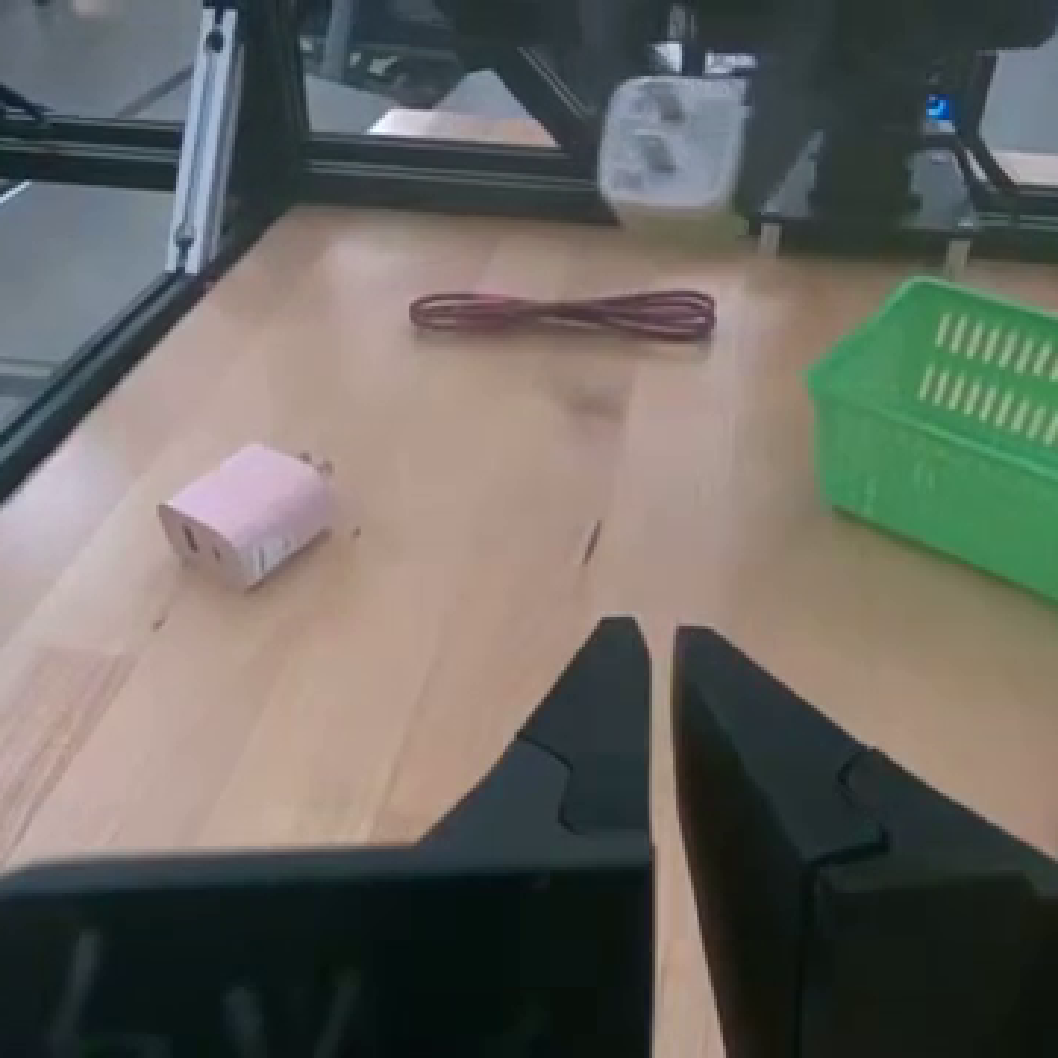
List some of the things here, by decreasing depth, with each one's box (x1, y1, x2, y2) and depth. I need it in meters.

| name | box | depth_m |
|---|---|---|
| dark red cable bundle | [409, 291, 717, 341] | 0.474 |
| pink power adapter | [159, 444, 332, 591] | 0.318 |

